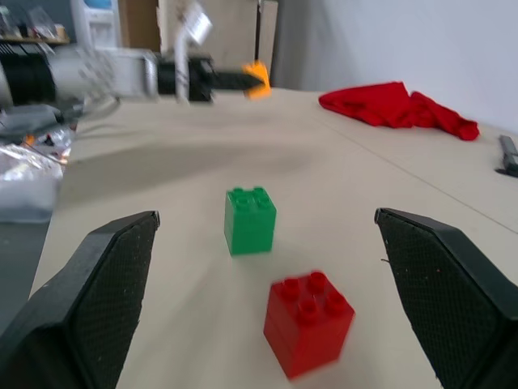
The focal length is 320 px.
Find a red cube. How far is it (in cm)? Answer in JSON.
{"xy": [310, 318], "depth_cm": 14.7}
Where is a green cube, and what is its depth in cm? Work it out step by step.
Pixel: (251, 212)
Opposite edges: (250, 190), (250, 253)
Size in pixels = 253 - 190 = 63 px
Real size ≈ 4.8 cm
Distance from the camera = focal length · real size / size in pixels = 320 · 4.8 / 63 = 24.4 cm
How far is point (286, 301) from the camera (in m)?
0.16
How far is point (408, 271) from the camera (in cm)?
8.4
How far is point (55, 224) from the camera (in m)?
0.25
